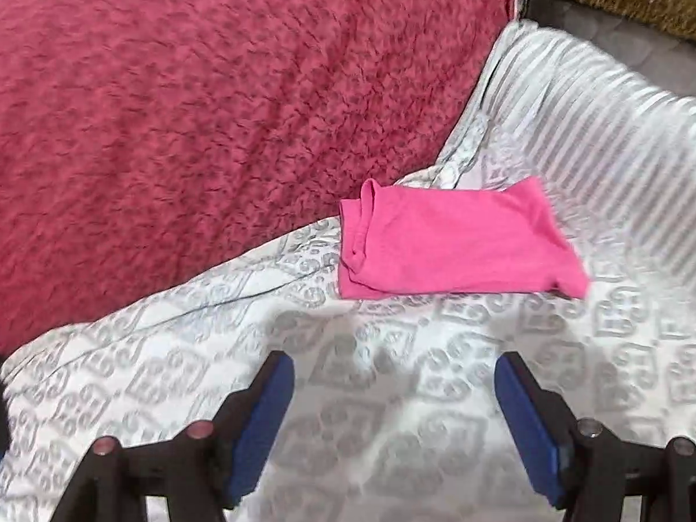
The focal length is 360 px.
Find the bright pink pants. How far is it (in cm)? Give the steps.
Pixel: (449, 244)
Opposite edges: (340, 238), (565, 238)
Size in the image = 565 − 340 = 225 px
Physical size ≈ 27.6 cm
Depth = focal length × physical size / size in the image = 360 × 27.6 / 225 = 44.2 cm
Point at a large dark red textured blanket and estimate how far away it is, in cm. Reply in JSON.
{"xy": [206, 76], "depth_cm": 30.1}
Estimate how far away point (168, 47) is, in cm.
26.0
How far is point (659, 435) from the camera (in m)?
0.23
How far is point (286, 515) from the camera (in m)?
0.22
